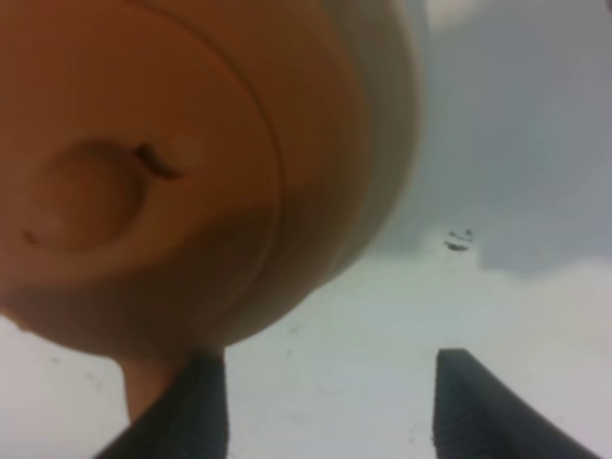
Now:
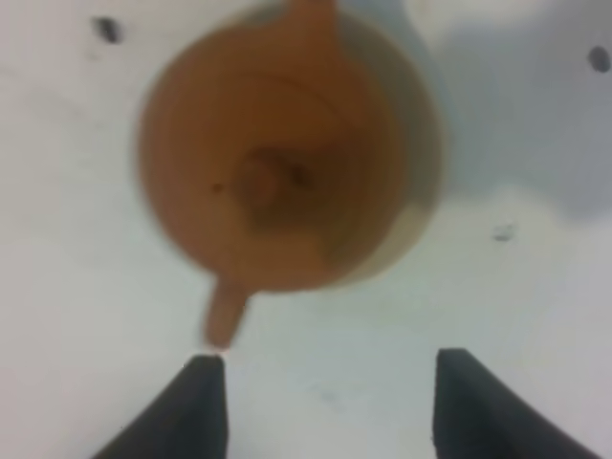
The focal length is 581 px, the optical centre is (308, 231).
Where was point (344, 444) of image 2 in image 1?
out of view
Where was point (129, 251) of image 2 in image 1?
out of view
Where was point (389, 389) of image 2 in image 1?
[282, 435]
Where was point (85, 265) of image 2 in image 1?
out of view
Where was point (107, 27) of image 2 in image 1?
out of view
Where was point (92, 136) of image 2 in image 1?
out of view
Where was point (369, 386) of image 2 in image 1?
[257, 432]
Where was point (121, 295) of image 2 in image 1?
out of view
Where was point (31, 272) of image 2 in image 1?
out of view
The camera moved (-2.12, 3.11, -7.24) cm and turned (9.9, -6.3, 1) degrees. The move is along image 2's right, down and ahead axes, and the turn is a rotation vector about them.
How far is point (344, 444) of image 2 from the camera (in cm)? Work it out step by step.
Match in image 1: out of view, so can't triangulate
Estimated depth ≈ 25.8 cm
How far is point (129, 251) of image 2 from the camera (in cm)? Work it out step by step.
Match in image 1: out of view, so can't triangulate
Estimated depth ≈ 25.6 cm
